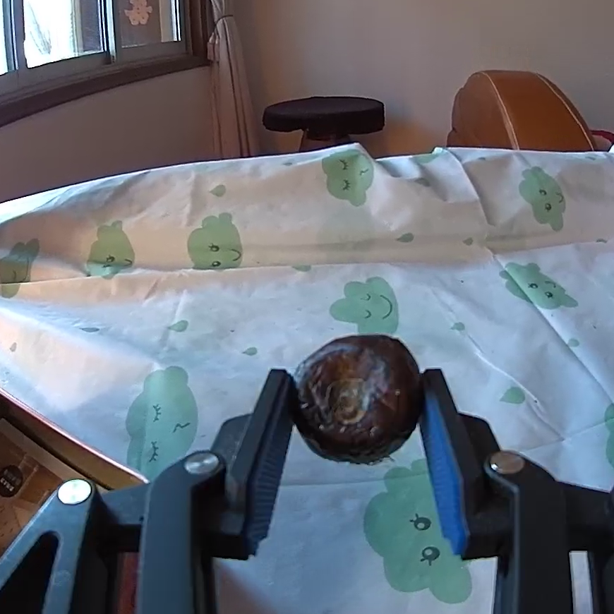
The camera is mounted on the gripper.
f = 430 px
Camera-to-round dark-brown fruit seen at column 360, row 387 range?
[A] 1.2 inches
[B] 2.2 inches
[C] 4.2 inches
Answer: C
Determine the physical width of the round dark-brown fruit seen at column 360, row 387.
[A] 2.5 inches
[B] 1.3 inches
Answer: B
